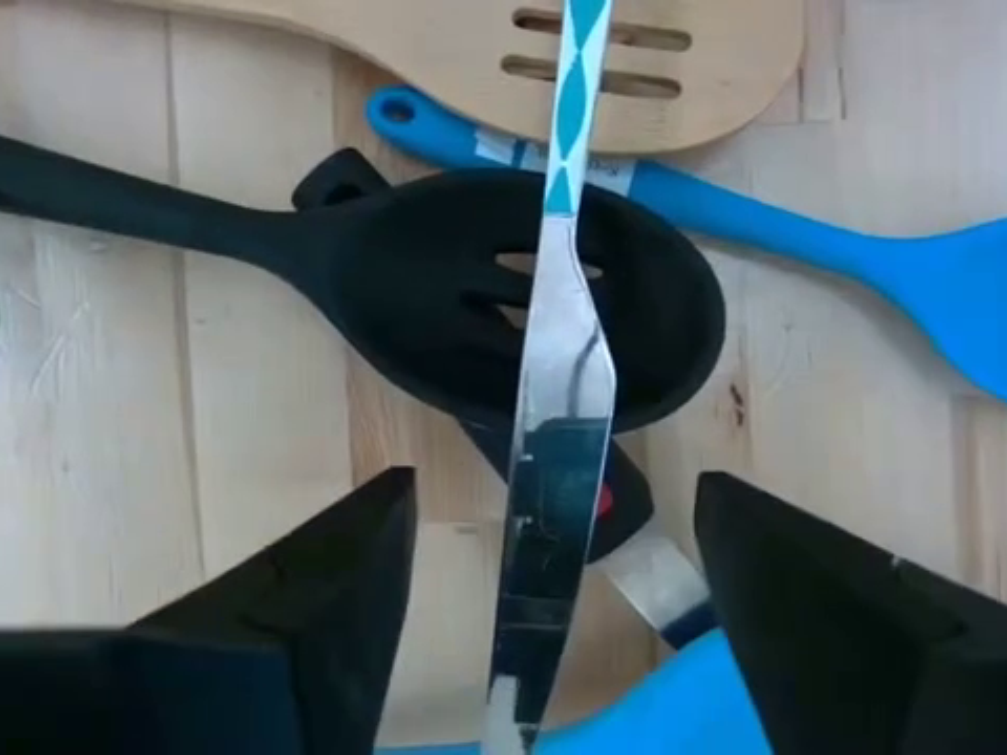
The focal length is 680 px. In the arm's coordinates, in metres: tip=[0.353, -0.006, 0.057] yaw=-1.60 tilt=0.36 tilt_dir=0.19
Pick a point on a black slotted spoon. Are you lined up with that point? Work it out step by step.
Black slotted spoon: at (450, 284)
Going straight down, the gripper lands at: (560, 480)
Gap right in the image ≈ -0.024 m
Gap up in the image ≈ 0.039 m
Image right, in the arm's axes = (cos(yaw), sin(yaw)) = (cos(-1.60), sin(-1.60)) = (-0.029, -1.000)
Image up, in the arm's axes = (-sin(yaw), cos(yaw)) = (1.000, -0.029)
Move = gap right × image right + gap up × image up = -0.024 × (-0.029, -1.000) + 0.039 × (1.000, -0.029) = (0.040, 0.023) m
Goal = tip + move = (0.353, -0.006) + (0.040, 0.023) = (0.393, 0.017) m
Length of the move = √(0.040² + 0.023²) = 0.046 m
Lined up (within 0.02 m)? 0.046 ≥ 0.02, so no
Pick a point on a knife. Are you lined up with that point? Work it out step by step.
Knife: at (544, 454)
Going straight down, the gripper lands at: (560, 480)
Gap right in the image ≈ -0.003 m
Gap up in the image ≈ 0.005 m
Image right, in the arm's axes = (cos(yaw), sin(yaw)) = (cos(-1.60), sin(-1.60)) = (-0.029, -1.000)
Image up, in the arm's axes = (-sin(yaw), cos(yaw)) = (1.000, -0.029)
Move = gap right × image right + gap up × image up = -0.003 × (-0.029, -1.000) + 0.005 × (1.000, -0.029) = (0.005, 0.003) m
Goal = tip + move = (0.353, -0.006) + (0.005, 0.003) = (0.358, -0.003) m
Length of the move = √(0.005² + 0.003²) = 0.006 m
Lined up (within 0.02 m)? 0.006 < 0.02, so yes
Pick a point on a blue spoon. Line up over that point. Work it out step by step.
Blue spoon: at (997, 294)
Going straight down, the gripper lands at: (560, 480)
Gap right in the image ≈ 0.101 m
Gap up in the image ≈ 0.038 m
Image right, in the arm's axes = (cos(yaw), sin(yaw)) = (cos(-1.60), sin(-1.60)) = (-0.029, -1.000)
Image up, in the arm's axes = (-sin(yaw), cos(yaw)) = (1.000, -0.029)
Move = gap right × image right + gap up × image up = 0.101 × (-0.029, -1.000) + 0.038 × (1.000, -0.029) = (0.035, -0.102) m
Goal = tip + move = (0.353, -0.006) + (0.035, -0.102) = (0.388, -0.108) m
Length of the move = √(0.035² + (-0.102)²) = 0.108 m
Lined up already (within 0.02 m)? 0.108 ≥ 0.02, so no
